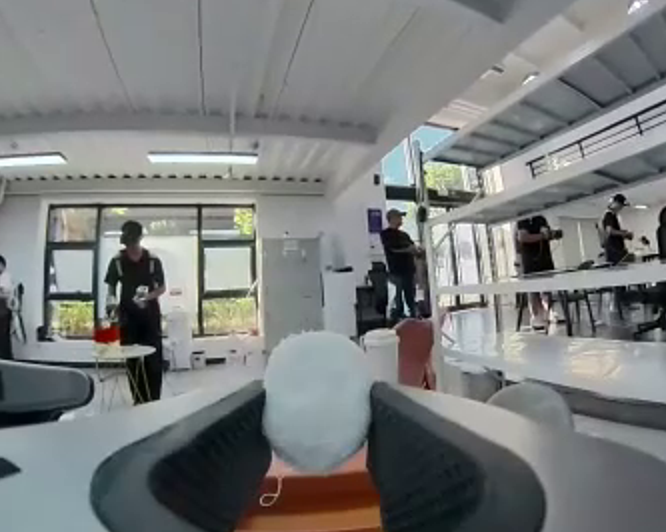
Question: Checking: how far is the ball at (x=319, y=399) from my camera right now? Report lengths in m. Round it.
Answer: 0.1

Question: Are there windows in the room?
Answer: Yes, there are windows in the room.

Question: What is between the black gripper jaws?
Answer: A fuzzy white ball

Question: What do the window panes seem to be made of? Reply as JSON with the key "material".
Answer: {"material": "glass"}

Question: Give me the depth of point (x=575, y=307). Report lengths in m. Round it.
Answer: 3.1

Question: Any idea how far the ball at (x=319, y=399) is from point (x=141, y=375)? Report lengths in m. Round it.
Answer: 2.9

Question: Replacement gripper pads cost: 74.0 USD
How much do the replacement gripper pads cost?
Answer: 74.0 USD

